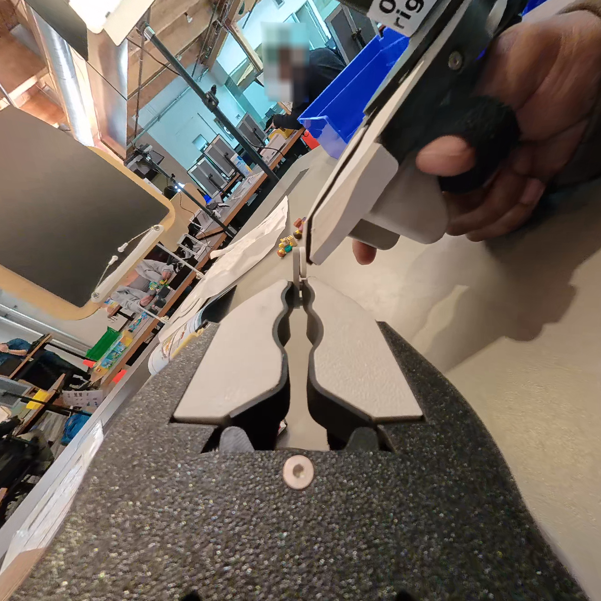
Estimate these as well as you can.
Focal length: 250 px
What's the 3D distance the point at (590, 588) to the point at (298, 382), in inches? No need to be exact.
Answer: Approx. 7 in.
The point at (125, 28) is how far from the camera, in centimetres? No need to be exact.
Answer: Approx. 56 cm.
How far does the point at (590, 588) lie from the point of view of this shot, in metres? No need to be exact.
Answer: Approx. 0.08 m.
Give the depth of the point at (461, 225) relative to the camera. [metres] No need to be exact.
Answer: Approx. 0.16 m.
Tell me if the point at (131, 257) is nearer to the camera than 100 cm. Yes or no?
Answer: Yes.
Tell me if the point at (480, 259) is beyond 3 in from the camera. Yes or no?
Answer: Yes.
